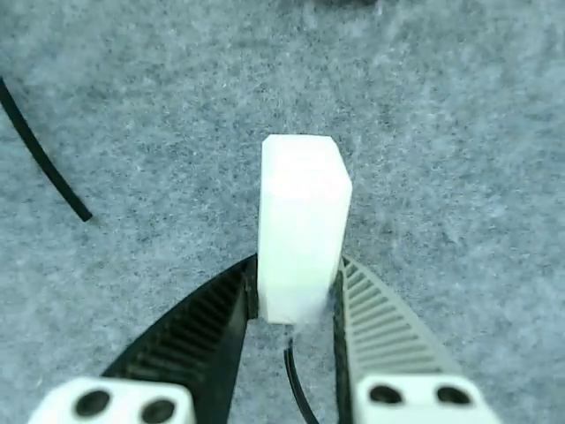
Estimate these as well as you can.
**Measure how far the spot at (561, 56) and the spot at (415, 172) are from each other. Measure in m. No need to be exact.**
0.06 m

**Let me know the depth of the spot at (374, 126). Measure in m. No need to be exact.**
0.14 m

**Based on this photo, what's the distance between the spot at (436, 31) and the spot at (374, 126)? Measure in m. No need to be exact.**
0.03 m

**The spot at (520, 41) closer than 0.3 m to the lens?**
yes

